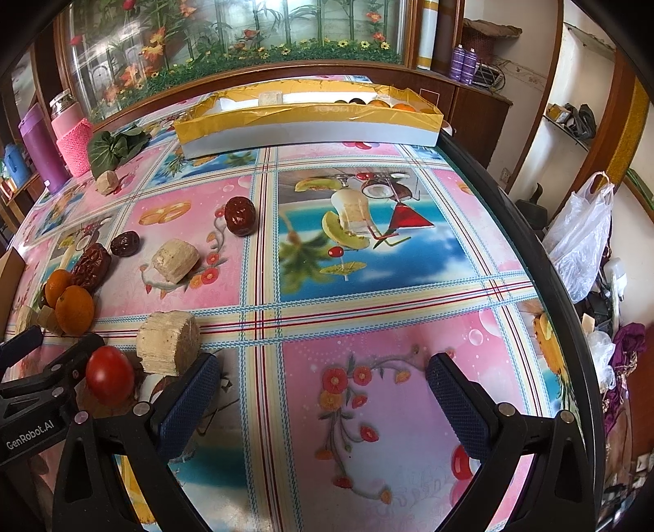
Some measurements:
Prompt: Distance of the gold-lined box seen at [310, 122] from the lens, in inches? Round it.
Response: 8

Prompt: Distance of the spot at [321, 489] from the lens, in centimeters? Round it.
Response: 8

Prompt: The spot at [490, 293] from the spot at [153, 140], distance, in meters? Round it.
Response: 0.48

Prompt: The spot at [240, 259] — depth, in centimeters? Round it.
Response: 15

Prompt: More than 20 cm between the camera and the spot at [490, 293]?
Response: no

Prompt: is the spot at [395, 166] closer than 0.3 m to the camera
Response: yes

